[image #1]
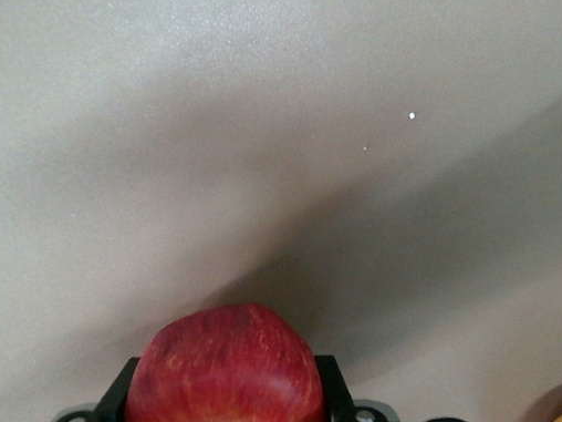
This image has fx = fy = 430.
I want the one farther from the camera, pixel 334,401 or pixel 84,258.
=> pixel 84,258
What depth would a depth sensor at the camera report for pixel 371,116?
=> around 15 cm
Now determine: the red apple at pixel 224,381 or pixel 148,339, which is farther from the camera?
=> pixel 148,339
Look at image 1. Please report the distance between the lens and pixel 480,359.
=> around 19 cm
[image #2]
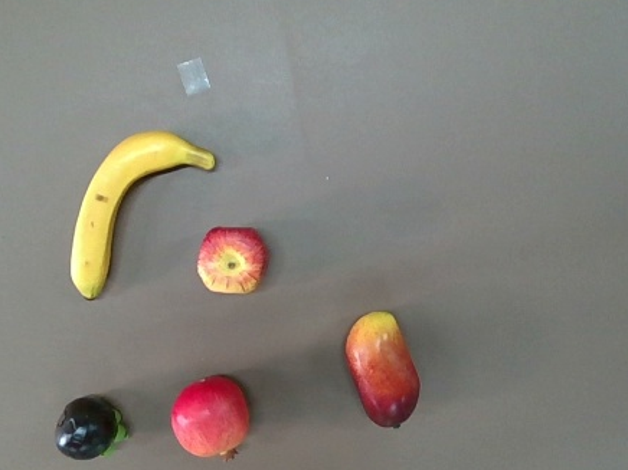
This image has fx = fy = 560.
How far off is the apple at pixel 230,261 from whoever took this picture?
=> around 51 cm
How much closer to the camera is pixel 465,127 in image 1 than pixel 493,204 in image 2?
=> 41 cm
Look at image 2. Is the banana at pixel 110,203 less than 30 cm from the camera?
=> no
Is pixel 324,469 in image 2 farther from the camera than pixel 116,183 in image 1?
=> yes
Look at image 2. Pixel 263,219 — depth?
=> around 57 cm
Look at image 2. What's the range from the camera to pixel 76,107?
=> around 55 cm
